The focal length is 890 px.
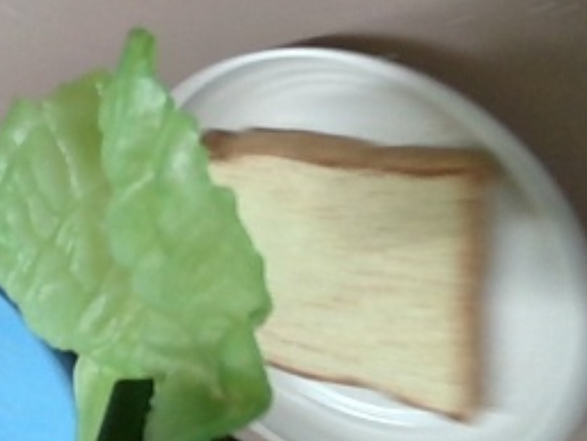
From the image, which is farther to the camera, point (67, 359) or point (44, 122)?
point (67, 359)

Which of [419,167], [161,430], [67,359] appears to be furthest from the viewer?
[67,359]

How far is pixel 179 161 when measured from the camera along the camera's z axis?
139 mm

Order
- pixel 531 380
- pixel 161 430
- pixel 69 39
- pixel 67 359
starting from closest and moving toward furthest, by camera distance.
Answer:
pixel 161 430
pixel 531 380
pixel 69 39
pixel 67 359

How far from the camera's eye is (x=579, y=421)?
369 mm

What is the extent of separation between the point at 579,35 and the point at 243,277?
0.201 m

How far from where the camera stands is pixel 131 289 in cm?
14.1

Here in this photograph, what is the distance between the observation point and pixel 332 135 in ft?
1.133

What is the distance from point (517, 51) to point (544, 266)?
3.12 inches

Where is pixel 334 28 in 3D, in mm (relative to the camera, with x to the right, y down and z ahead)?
(16, -74, 336)

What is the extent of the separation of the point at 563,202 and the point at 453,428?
113 mm

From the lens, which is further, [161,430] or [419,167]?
[419,167]

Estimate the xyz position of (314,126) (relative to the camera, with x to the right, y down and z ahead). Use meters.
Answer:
(0.008, -0.037, 0.348)

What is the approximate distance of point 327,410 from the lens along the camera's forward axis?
0.410 meters

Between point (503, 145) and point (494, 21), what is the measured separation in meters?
0.043

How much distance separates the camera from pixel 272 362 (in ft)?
1.323

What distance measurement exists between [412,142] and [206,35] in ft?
0.329

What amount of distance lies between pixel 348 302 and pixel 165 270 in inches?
9.21

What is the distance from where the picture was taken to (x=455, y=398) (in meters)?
0.365

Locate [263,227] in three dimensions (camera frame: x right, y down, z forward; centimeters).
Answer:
(-1.3, 0.2, 36.9)

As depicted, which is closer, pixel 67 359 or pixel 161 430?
pixel 161 430

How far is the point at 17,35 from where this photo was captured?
0.416m

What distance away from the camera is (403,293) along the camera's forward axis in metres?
0.352
